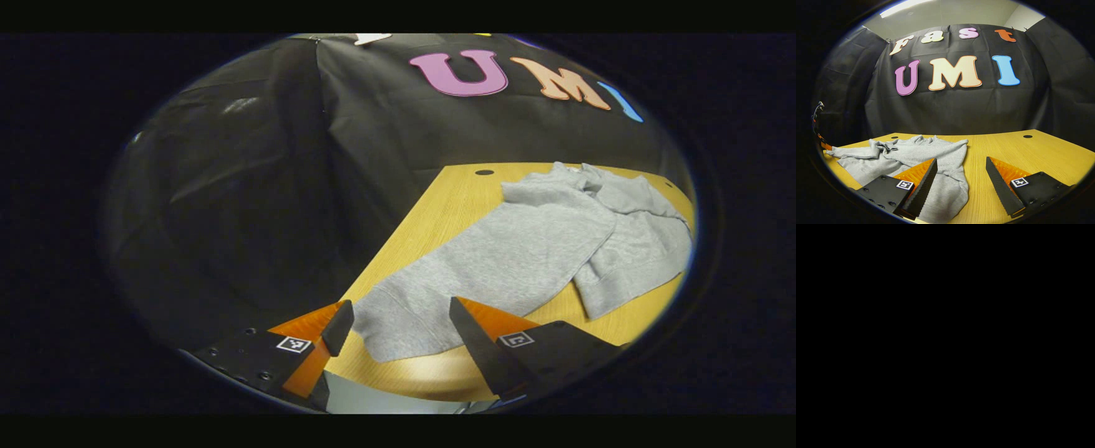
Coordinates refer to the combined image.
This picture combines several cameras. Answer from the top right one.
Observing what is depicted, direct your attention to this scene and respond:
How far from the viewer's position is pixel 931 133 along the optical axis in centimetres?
71.2

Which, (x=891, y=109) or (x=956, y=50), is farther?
(x=891, y=109)

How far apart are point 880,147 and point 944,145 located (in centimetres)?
30.2

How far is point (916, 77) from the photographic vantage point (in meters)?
0.711

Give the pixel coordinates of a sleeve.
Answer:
(852,152)

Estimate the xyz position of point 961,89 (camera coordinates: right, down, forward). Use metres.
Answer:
(0.105, -0.173, 0.651)

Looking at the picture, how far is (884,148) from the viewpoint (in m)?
0.345

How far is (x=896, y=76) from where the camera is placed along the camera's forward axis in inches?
29.78

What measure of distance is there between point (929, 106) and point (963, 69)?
0.384 metres

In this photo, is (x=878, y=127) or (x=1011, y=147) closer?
(x=1011, y=147)

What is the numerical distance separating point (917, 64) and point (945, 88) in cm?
34.9

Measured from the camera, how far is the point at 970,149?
39.2 cm

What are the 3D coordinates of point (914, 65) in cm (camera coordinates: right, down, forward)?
(-27.3, -43.4, 71.4)

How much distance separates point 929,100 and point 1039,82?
91.6cm

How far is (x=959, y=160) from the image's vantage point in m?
0.278

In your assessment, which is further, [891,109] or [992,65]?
[891,109]

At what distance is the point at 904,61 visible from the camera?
0.743 metres

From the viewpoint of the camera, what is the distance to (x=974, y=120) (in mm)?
640
